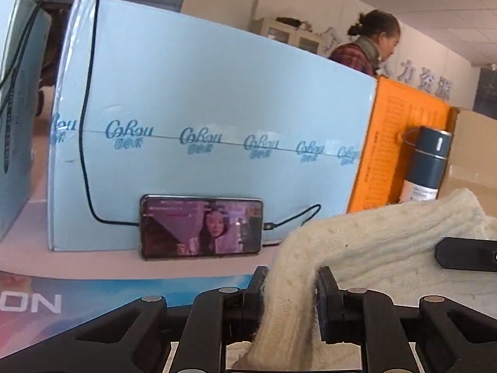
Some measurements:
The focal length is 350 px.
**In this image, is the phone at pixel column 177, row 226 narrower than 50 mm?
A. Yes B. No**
B. No

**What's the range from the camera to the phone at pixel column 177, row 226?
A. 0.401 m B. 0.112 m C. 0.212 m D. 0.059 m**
A. 0.401 m

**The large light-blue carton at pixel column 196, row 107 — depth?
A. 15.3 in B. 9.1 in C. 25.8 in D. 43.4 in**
A. 15.3 in

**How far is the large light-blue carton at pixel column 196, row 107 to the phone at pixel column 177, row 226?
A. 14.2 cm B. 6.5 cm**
A. 14.2 cm

